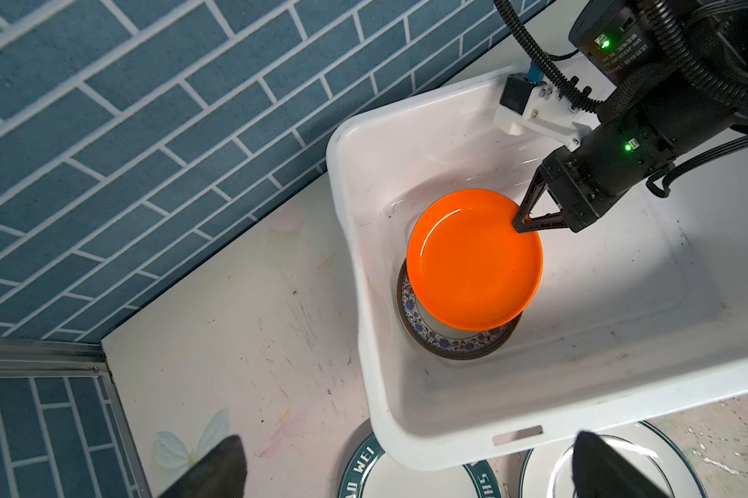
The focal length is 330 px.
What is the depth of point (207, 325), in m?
0.469
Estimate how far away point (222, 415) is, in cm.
43.1
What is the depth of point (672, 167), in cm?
24.6
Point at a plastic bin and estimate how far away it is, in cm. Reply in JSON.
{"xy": [725, 288], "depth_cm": 38.0}
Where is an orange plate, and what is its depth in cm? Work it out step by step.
Position in the image: (474, 264)
Edge pixels: (433, 203), (513, 317)
Span in pixels = sqrt((513 - 433)^2 + (317 - 203)^2) = 139 px
True span ≈ 14.7 cm
Depth = focal length * true span / span in pixels = 330 * 14.7 / 139 = 34.9 cm
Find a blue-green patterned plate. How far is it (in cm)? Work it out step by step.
Position in the image: (388, 493)
Edge pixels: (341, 479), (495, 479)
Span in pixels = 495 - 341 = 154 px
True span ≈ 16.9 cm
Depth = focal length * true span / span in pixels = 330 * 16.9 / 154 = 36.2 cm
